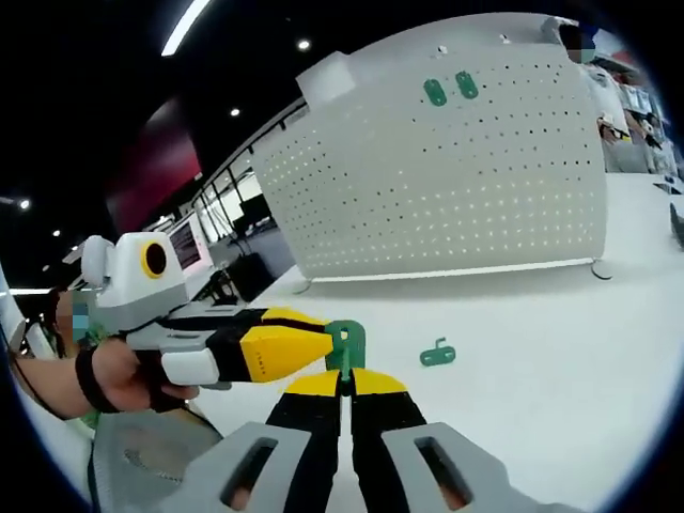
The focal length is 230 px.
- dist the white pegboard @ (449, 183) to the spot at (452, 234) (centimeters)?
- It's about 9.0 cm.
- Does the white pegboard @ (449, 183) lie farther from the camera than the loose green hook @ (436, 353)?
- yes
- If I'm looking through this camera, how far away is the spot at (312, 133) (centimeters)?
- The camera is 37.7 cm from the spot at (312, 133).
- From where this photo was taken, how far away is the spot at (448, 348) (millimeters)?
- Around 233 mm.
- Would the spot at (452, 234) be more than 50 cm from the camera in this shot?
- no
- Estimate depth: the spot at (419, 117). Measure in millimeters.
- The spot at (419, 117) sits about 277 mm away.
